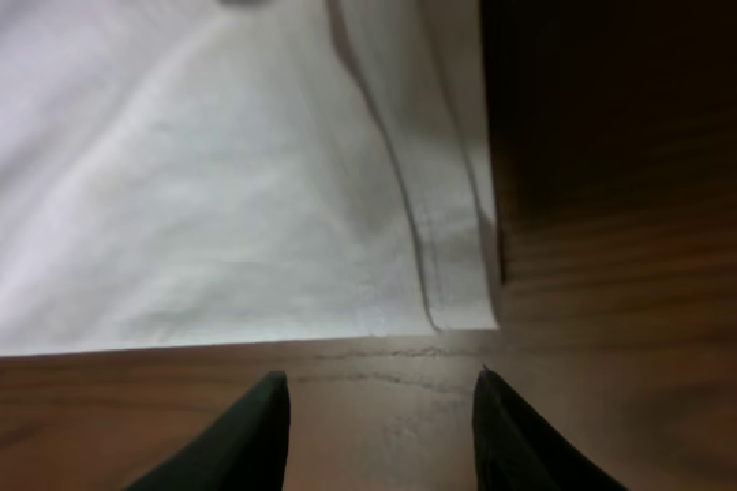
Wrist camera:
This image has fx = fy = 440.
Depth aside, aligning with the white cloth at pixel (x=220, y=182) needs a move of 49 mm to the left and 32 mm up.
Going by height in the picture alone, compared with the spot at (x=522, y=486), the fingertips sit higher.
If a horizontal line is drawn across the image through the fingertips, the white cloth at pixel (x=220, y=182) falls above it.
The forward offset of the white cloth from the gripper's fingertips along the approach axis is 58 mm.
